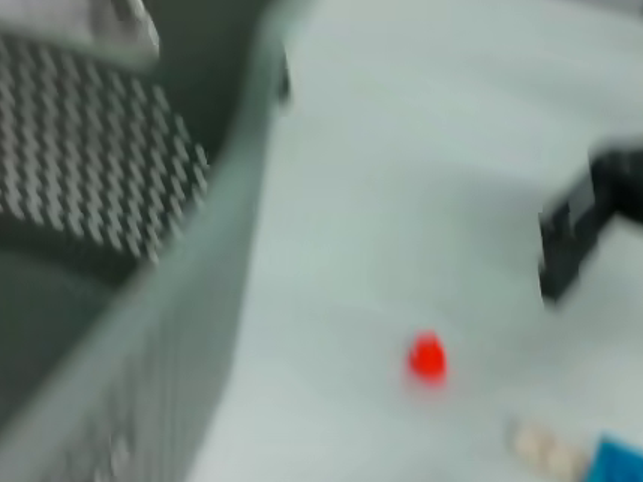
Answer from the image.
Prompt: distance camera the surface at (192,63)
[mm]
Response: I'd estimate 357 millimeters.

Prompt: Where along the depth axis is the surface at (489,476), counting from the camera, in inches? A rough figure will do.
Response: I'd estimate 15 inches.

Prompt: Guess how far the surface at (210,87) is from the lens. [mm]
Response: Depth: 360 millimeters.

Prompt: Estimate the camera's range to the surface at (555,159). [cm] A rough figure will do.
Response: 61 centimeters, roughly.

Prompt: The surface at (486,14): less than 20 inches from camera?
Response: no

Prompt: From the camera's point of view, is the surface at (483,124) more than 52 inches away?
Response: no

